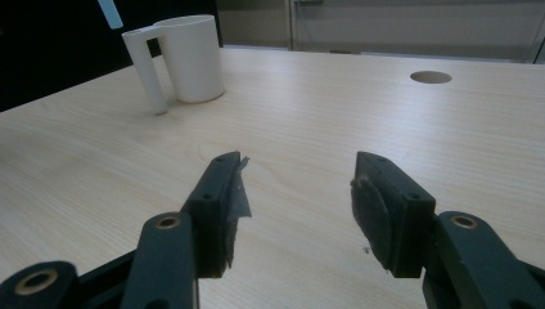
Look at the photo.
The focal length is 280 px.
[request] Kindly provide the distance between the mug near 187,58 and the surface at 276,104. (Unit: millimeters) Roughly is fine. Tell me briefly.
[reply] About 121 mm apart.
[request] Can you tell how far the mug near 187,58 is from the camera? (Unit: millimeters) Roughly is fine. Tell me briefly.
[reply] Roughly 333 mm from the viewpoint.
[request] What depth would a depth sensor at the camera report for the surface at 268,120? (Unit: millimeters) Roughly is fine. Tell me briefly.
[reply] That's 311 mm.
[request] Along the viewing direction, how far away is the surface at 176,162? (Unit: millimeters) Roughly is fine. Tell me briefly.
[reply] 260 mm from the camera.
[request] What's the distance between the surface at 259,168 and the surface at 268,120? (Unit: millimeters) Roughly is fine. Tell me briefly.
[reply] Best guess: 87 mm.
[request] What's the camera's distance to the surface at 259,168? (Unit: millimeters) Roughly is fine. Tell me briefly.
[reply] I'd estimate 239 mm.
